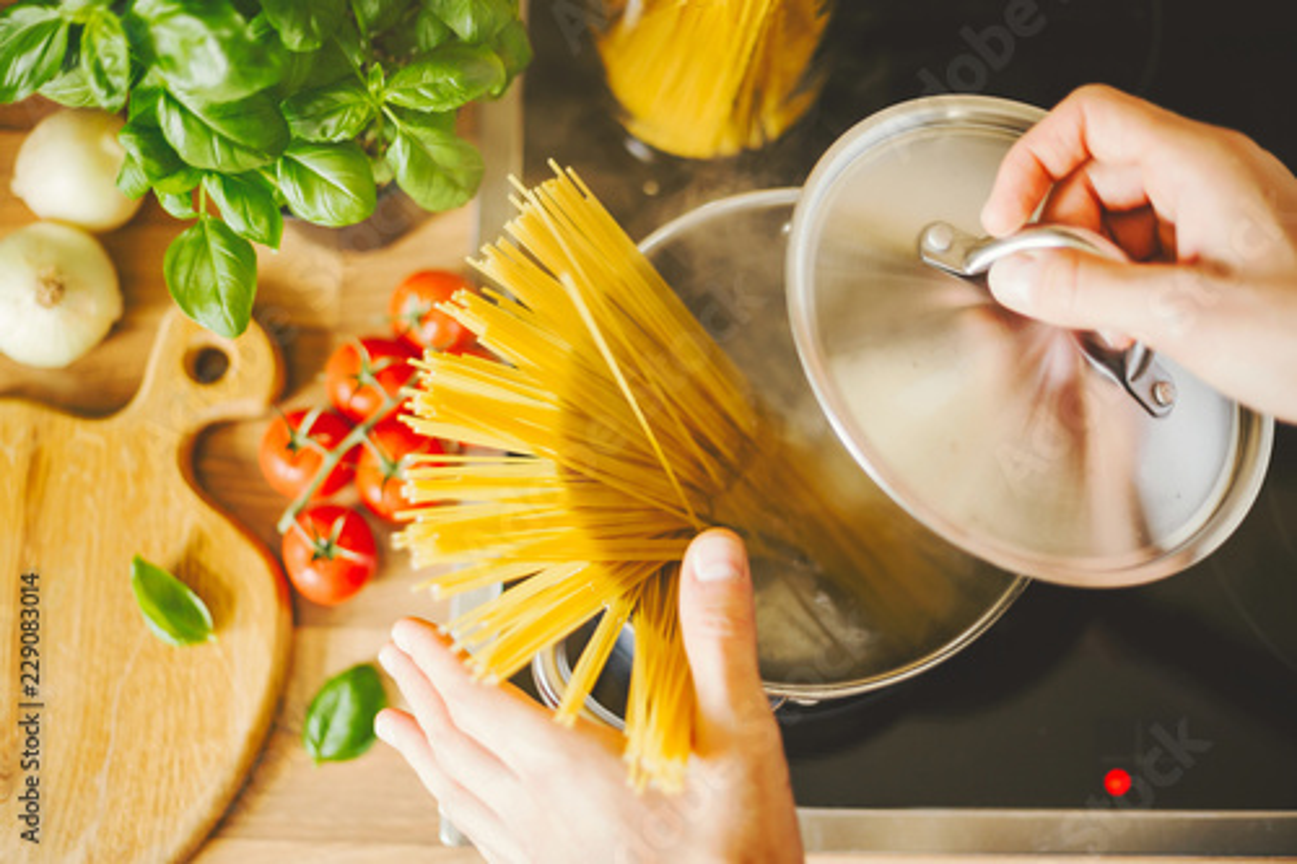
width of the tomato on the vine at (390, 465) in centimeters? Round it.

5 centimeters

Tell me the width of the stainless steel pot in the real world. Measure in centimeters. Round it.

22 centimeters

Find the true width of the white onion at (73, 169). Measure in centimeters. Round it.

6 centimeters

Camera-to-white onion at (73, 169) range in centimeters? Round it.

59 centimeters

